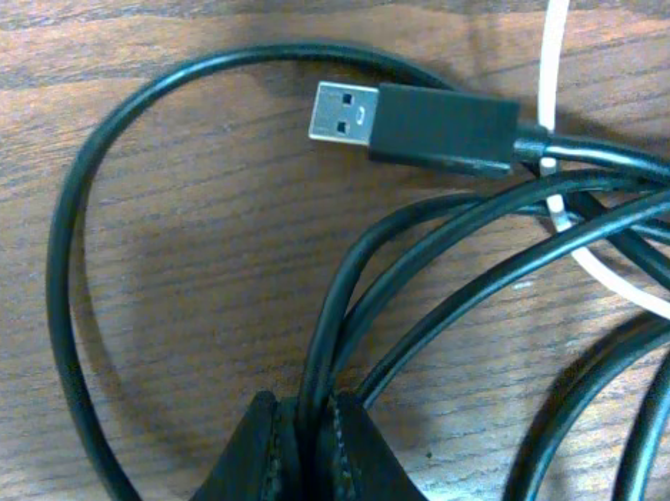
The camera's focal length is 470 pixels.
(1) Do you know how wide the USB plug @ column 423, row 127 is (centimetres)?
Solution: approx. 1.6 cm
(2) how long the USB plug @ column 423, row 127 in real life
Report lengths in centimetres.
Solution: approx. 4.3 cm
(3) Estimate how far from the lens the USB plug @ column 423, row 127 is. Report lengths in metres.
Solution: approx. 0.096 m
